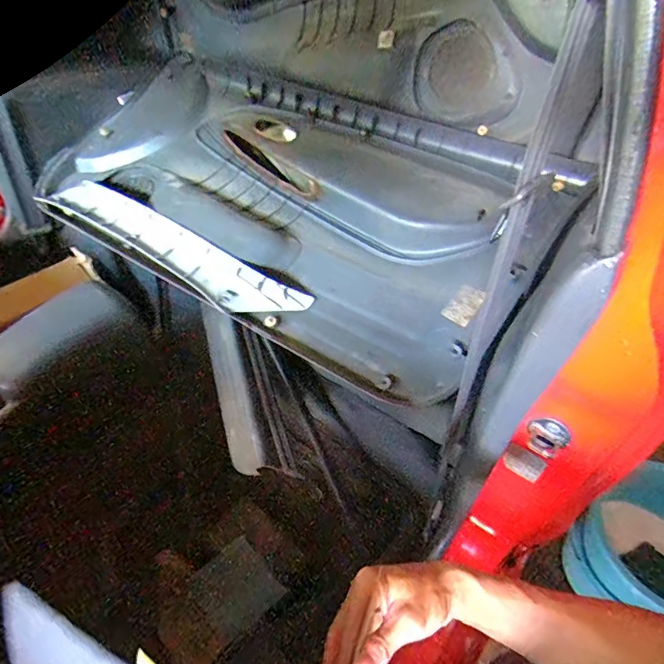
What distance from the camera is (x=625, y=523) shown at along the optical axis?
1254mm

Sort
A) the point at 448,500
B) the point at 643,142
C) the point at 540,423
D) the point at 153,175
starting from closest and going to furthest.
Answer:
the point at 643,142
the point at 540,423
the point at 448,500
the point at 153,175

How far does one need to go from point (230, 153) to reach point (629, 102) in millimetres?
964

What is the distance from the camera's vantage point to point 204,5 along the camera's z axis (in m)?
1.24

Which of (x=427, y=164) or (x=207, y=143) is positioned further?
(x=207, y=143)

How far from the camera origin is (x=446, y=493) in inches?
31.07

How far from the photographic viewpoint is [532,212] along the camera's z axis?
32.58 inches

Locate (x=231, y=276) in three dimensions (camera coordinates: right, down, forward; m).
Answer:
(-0.190, -0.104, 0.852)

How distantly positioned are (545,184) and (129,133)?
40.86 inches

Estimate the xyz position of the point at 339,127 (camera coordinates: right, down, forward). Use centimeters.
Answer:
(1.8, -47.8, 105.1)

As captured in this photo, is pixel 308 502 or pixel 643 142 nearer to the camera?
pixel 643 142

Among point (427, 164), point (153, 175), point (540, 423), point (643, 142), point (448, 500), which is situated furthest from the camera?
point (153, 175)

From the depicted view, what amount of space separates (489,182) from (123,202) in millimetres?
788

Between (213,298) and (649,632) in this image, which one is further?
(213,298)

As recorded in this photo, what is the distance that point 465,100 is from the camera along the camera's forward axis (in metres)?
1.02

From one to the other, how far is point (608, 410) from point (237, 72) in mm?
1132

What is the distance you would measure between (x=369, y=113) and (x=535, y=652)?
0.98 meters

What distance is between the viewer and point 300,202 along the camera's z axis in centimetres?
100.7

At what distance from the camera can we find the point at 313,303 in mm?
844

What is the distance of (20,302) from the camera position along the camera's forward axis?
118.6 cm

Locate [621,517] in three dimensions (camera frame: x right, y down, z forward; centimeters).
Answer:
(81.0, 52.1, 125.9)

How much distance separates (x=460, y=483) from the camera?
2.533ft

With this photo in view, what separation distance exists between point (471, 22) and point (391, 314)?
60.7cm
